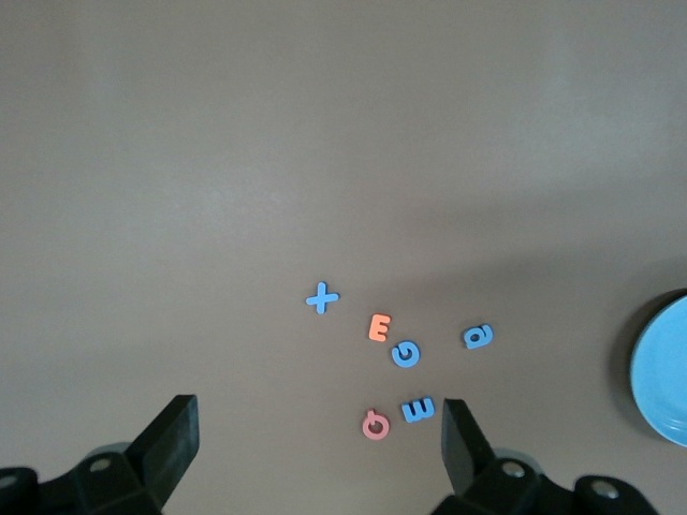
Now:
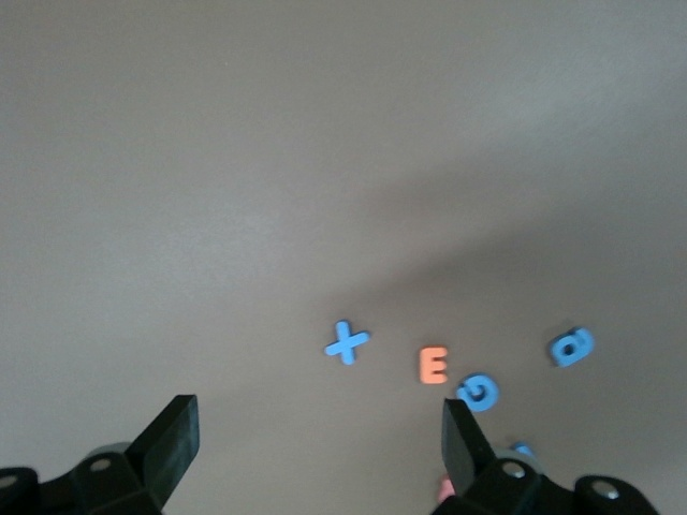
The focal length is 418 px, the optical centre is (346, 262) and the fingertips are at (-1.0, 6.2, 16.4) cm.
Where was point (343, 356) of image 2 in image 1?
[317, 307]
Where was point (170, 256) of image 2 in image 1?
[210, 209]
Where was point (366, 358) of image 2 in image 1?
[333, 312]
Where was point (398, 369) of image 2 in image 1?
[354, 325]
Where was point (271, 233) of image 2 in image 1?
[286, 208]
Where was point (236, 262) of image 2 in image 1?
[257, 223]
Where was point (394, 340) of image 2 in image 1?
[356, 304]
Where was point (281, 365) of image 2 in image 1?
[272, 304]
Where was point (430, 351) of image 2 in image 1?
[380, 317]
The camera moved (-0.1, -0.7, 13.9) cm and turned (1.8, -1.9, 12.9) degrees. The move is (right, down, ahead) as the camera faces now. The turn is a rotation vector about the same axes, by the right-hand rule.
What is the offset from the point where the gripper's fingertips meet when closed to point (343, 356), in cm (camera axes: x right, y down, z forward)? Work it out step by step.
Same point in image 1: (317, 307)
Lens distortion: small
Corrected for the turn = (317, 307) rotated by (-1.8, 1.9, -12.9) degrees = (343, 324)
Shift in y = 324 - 356 = -32 px
Pixels from centre = 324 - 262 = 62 px
Depth = (focal length * move down - pixels from centre * move ahead) / shift = (418 * (-0.7) - 62 * 13.9) / (-32) = (-292.6 - 861.8) / (-32) = -1154.4 / (-32) = 36.1 cm
Right of the camera = (x - centre x) * depth / focal length = (343 - 346) * 36.1 / 418 = -0.3 cm
Down from the camera = (y - centre y) * depth / focal length = (356 - 262) * 36.1 / 418 = 8.1 cm
Offset = (right, down, depth) - fingertips = (-0.3, 8.1, 36.1) - (-1.0, 6.2, 16.4) = (0.7, 1.9, 19.7) cm
Is that point where the fingertips would close? no
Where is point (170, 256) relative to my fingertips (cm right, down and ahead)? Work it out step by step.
Same point in image 1: (210, 209)
Lens distortion: small
Corrected for the turn = (210, 209) rotated by (-1.8, 1.9, -12.9) degrees = (219, 252)
Shift in x = 219 - 170 = 49 px
Pixels from centre = 219 - 346 = -127 px
Depth = (focal length * move right - pixels from centre * move ahead) / shift = (418 * (-0.1) - (-127) * 13.9) / 49 = (-41.8 - (-1765.3)) / 49 = 1723.5 / 49 = 35.2 cm
Right of the camera: about -15.0 cm
Down from the camera: about -0.4 cm
Offset = (right, down, depth) - fingertips = (-15.0, -0.4, 35.2) - (-1.0, 6.2, 16.4) = (-14.0, -6.6, 18.8) cm
Is that point where the fingertips would close? no
